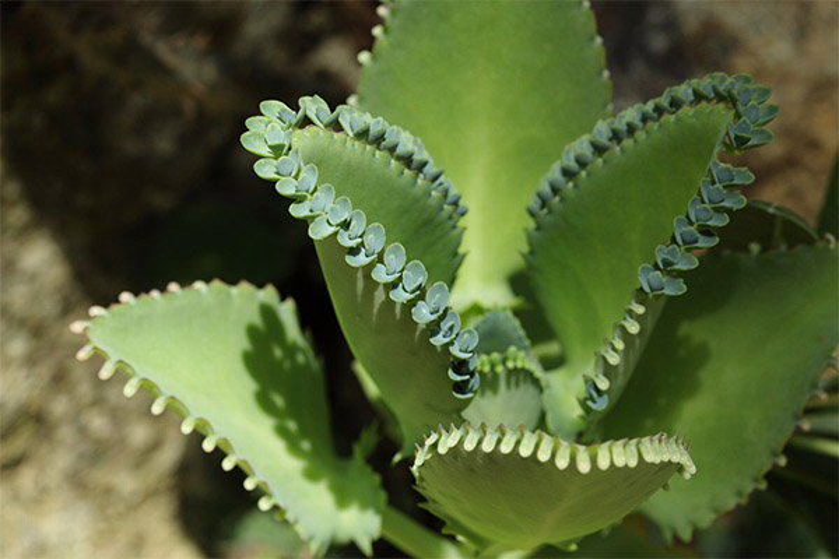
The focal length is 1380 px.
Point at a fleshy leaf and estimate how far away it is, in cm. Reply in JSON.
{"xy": [634, 217], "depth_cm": 36.9}
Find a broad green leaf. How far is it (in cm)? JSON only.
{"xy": [379, 255], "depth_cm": 33.0}
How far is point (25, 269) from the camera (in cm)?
49.5
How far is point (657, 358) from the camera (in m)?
0.39
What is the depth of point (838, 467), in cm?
43.8
